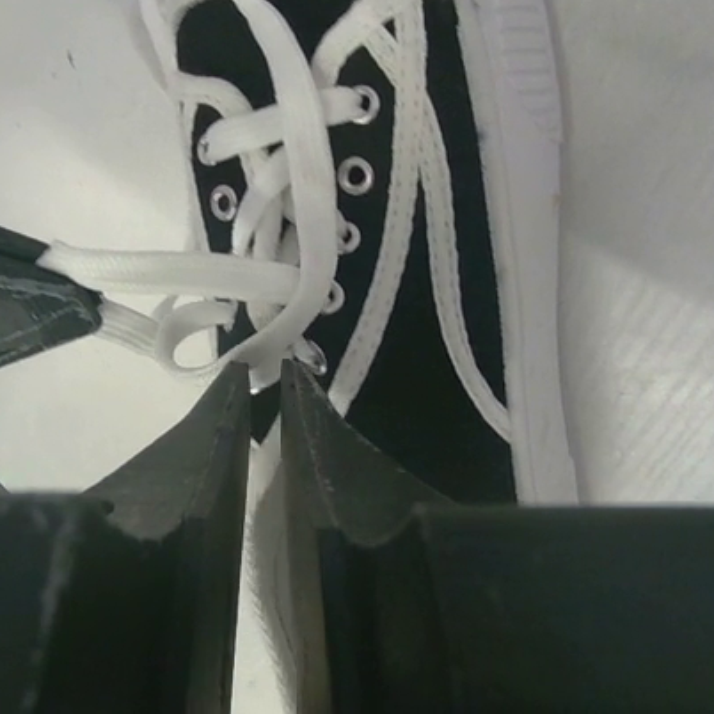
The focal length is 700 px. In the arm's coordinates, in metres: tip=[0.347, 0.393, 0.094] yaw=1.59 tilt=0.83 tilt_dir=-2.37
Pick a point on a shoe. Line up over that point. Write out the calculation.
Shoe: at (345, 20)
Going straight down, the gripper lands at: (273, 373)
Offset right in the picture: about -0.002 m
Offset up in the picture: about 0.074 m
Picture right, in the arm's axes = (cos(yaw), sin(yaw)) = (cos(1.59), sin(1.59)) = (-0.019, 1.000)
Picture up, in the arm's axes = (-sin(yaw), cos(yaw)) = (-1.000, -0.019)
Move = offset right * picture right + offset up * picture up = -0.002 * (-0.019, 1.000) + 0.074 * (-1.000, -0.019) = (-0.074, -0.003) m
New position = tip + move = (0.347, 0.393) + (-0.074, -0.003) = (0.273, 0.390) m
Length of the move = sqrt((-0.074)^2 + (-0.003)^2) = 0.074 m
Lined up to begin with (within 0.02 m)? 0.074 >= 0.02, so no
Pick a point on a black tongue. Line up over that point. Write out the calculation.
Black tongue: at (219, 47)
Going straight down, the gripper lands at: (273, 373)
Offset right in the picture: about -0.041 m
Offset up in the picture: about 0.070 m
Picture right, in the arm's axes = (cos(yaw), sin(yaw)) = (cos(1.59), sin(1.59)) = (-0.019, 1.000)
Picture up, in the arm's axes = (-sin(yaw), cos(yaw)) = (-1.000, -0.019)
Move = offset right * picture right + offset up * picture up = -0.041 * (-0.019, 1.000) + 0.070 * (-1.000, -0.019) = (-0.069, -0.042) m
New position = tip + move = (0.347, 0.393) + (-0.069, -0.042) = (0.278, 0.351) m
Length of the move = sqrt((-0.069)^2 + (-0.042)^2) = 0.081 m
Lined up to begin with (within 0.02 m)? 0.081 >= 0.02, so no
